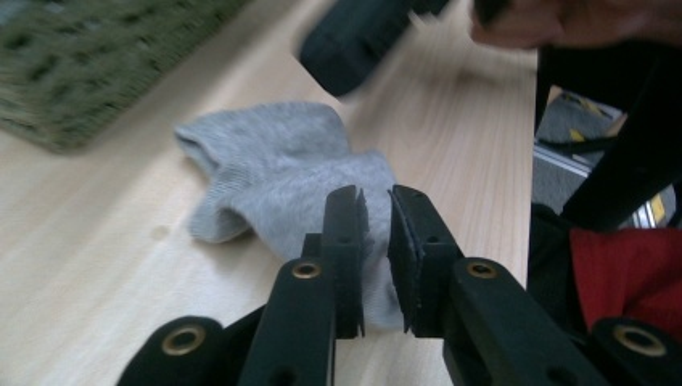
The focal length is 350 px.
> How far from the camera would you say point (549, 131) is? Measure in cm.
approx. 126.5 centimetres
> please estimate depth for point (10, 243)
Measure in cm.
approx. 12.0 centimetres
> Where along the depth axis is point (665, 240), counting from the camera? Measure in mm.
approx. 247 millimetres
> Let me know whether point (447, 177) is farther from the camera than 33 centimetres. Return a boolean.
false
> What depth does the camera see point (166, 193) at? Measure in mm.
approx. 143 millimetres
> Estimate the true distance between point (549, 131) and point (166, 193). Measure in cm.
approx. 141.3 centimetres
